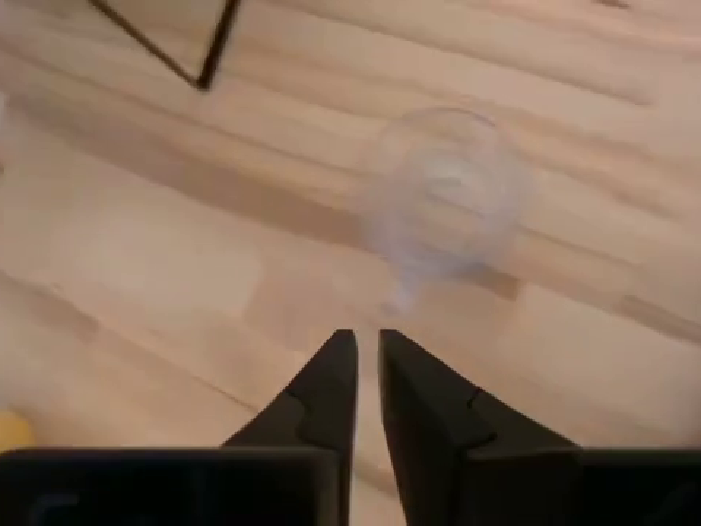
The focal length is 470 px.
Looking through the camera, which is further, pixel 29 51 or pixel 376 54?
pixel 29 51

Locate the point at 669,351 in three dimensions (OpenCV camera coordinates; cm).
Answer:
(17.2, 4.8, 26.1)

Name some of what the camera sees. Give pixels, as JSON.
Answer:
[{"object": "small clear glass cup", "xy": [440, 197]}]

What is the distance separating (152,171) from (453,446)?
1.087 feet

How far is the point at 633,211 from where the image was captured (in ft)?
0.887

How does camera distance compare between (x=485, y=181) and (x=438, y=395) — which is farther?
(x=485, y=181)

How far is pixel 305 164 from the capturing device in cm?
31.5

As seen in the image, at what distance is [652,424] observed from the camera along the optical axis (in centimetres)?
25.9

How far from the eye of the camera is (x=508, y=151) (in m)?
0.287

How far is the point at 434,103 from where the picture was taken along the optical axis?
0.299 meters

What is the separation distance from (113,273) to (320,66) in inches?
8.27

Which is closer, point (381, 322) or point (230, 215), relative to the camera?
point (381, 322)

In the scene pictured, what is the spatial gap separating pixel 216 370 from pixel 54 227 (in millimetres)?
176

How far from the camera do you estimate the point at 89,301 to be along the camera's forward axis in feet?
1.125

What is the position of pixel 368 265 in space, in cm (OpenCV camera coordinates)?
(1.1, 0.2, 30.0)

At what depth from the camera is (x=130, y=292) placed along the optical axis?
33.6 cm

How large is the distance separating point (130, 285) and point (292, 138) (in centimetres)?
15.8

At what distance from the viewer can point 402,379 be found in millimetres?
86
